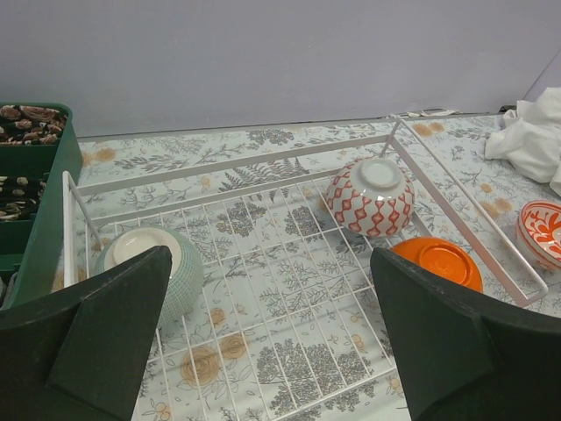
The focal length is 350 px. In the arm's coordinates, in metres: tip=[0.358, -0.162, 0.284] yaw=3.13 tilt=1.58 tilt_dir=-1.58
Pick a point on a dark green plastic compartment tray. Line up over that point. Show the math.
Dark green plastic compartment tray: pixel (30, 243)
Going straight down, the gripper lands at: (233, 396)
Offset right in the picture ≈ -0.209 m
Offset up in the picture ≈ 0.107 m
Picture right, in the arm's axes = (cos(yaw), sin(yaw)) = (cos(3.13), sin(3.13)) = (-1.000, 0.012)
Picture up, in the arm's axes = (-sin(yaw), cos(yaw)) = (-0.012, -1.000)
Move = offset right * picture right + offset up * picture up = -0.209 * (-1.000, 0.012) + 0.107 * (-0.012, -1.000) = (0.208, -0.110) m
New position = tip + move = (0.358, -0.162) + (0.208, -0.110) = (0.566, -0.272) m
Distance to move = sqrt(0.208^2 + (-0.110)^2) = 0.235 m
Already lined up (within 0.02 m)? 0.235 >= 0.02, so no
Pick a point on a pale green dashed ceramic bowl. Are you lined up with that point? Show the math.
Pale green dashed ceramic bowl: pixel (186, 281)
Going straight down, the gripper lands at: (233, 396)
Offset right in the picture ≈ -0.056 m
Offset up in the picture ≈ 0.082 m
Picture right, in the arm's axes = (cos(yaw), sin(yaw)) = (cos(3.13), sin(3.13)) = (-1.000, 0.012)
Picture up, in the arm's axes = (-sin(yaw), cos(yaw)) = (-0.012, -1.000)
Move = offset right * picture right + offset up * picture up = -0.056 * (-1.000, 0.012) + 0.082 * (-0.012, -1.000) = (0.055, -0.083) m
New position = tip + move = (0.358, -0.162) + (0.055, -0.083) = (0.413, -0.245) m
Distance to move = sqrt(0.055^2 + (-0.083)^2) = 0.100 m
Lined up (within 0.02 m)? 0.100 >= 0.02, so no
